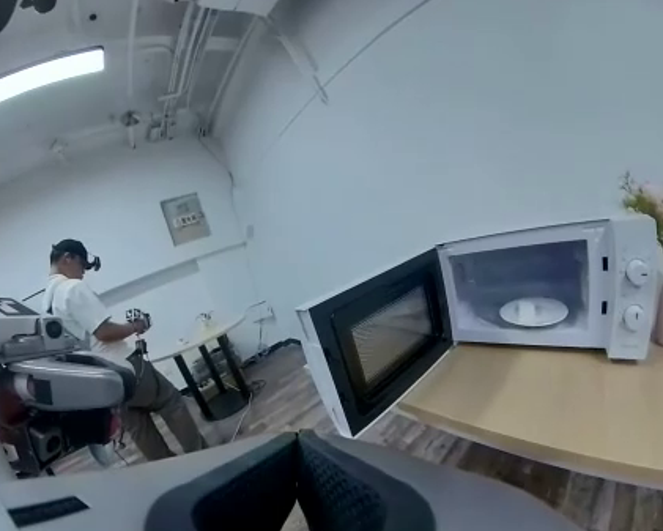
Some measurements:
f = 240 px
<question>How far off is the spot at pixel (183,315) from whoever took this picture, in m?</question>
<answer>2.3</answer>
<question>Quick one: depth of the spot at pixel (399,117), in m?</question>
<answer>1.2</answer>
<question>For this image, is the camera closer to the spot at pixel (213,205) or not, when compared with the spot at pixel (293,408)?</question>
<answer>Nope.</answer>
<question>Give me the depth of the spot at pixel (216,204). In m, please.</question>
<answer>2.8</answer>
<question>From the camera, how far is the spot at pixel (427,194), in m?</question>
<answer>1.2</answer>
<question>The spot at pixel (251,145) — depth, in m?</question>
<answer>2.3</answer>
